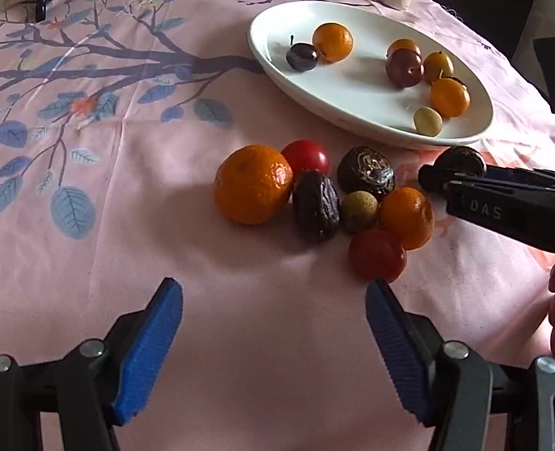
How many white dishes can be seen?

There is one white dish.

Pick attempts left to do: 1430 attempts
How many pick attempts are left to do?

There are 1430 pick attempts left to do.

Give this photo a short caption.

Robot grippers over a tabletop of small fruit

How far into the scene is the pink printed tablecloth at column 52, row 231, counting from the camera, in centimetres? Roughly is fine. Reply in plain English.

Estimated at 17 centimeters.

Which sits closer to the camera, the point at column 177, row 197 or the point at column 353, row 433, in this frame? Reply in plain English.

I'd say the point at column 353, row 433.

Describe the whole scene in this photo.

A pale pink cloth printed with branches and leaves covers a surface, and a cluster of small round and oval fruit-like items in orange, red, dark brown and green lies on it. Behind the cluster is a white dish holding more of the same kinds of items. A gripper's two fingers reach in from the bottom of the view, and another black gripper comes in from the right.

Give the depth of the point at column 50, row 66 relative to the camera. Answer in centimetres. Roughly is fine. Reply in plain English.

Roughly 26 centimeters.

